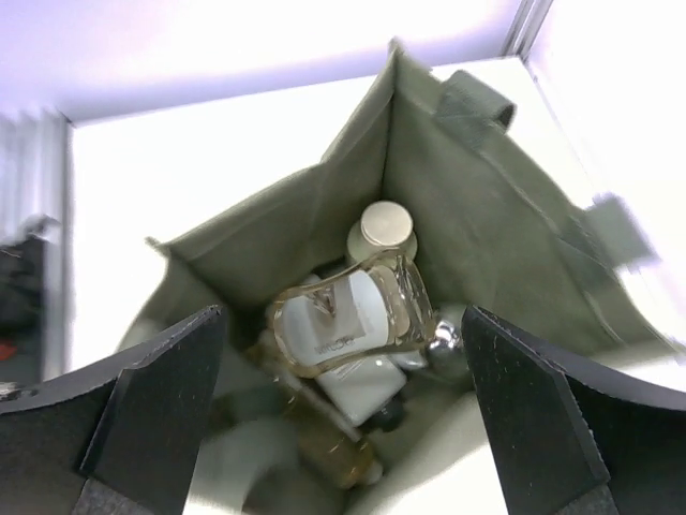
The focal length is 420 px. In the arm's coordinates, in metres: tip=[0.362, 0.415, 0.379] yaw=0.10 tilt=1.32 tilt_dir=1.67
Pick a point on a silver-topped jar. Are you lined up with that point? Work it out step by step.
Silver-topped jar: at (445, 341)
Where the gripper would land if lowered vertically: (340, 412)
Offset right in the picture ≈ 0.100 m
Offset up in the picture ≈ 0.057 m
Picture right, in the arm's axes = (cos(yaw), sin(yaw)) = (cos(0.10), sin(0.10)) = (0.995, 0.100)
Picture up, in the arm's axes = (-sin(yaw), cos(yaw)) = (-0.100, 0.995)
Move = offset right * picture right + offset up * picture up = 0.100 * (0.995, 0.100) + 0.057 * (-0.100, 0.995) = (0.094, 0.067) m
Goal = tip + move = (0.362, 0.415) + (0.094, 0.067) = (0.456, 0.482) m
Distance to move = sqrt(0.094^2 + 0.067^2) = 0.115 m
Lined up (within 0.02 m)? 0.115 >= 0.02, so no
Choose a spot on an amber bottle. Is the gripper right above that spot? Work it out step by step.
Amber bottle: at (348, 311)
Where the gripper would land if lowered vertically: (340, 412)
Offset right in the picture ≈ 0.008 m
Offset up in the picture ≈ 0.077 m
Picture right, in the arm's axes = (cos(yaw), sin(yaw)) = (cos(0.10), sin(0.10)) = (0.995, 0.100)
Picture up, in the arm's axes = (-sin(yaw), cos(yaw)) = (-0.100, 0.995)
Move = offset right * picture right + offset up * picture up = 0.008 * (0.995, 0.100) + 0.077 * (-0.100, 0.995) = (0.000, 0.077) m
Goal = tip + move = (0.362, 0.415) + (0.000, 0.077) = (0.362, 0.492) m
Distance to move = sqrt(0.000^2 + 0.077^2) = 0.077 m
Lined up (within 0.02 m)? 0.077 >= 0.02, so no
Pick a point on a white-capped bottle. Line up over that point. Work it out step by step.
White-capped bottle: at (386, 227)
Where the gripper would land if lowered vertically: (340, 412)
Offset right in the picture ≈ 0.044 m
Offset up in the picture ≈ 0.158 m
Picture right, in the arm's axes = (cos(yaw), sin(yaw)) = (cos(0.10), sin(0.10)) = (0.995, 0.100)
Picture up, in the arm's axes = (-sin(yaw), cos(yaw)) = (-0.100, 0.995)
Move = offset right * picture right + offset up * picture up = 0.044 * (0.995, 0.100) + 0.158 * (-0.100, 0.995) = (0.028, 0.162) m
Goal = tip + move = (0.362, 0.415) + (0.028, 0.162) = (0.390, 0.577) m
Distance to move = sqrt(0.028^2 + 0.162^2) = 0.164 m
Lined up to begin with (within 0.02 m)? 0.164 >= 0.02, so no
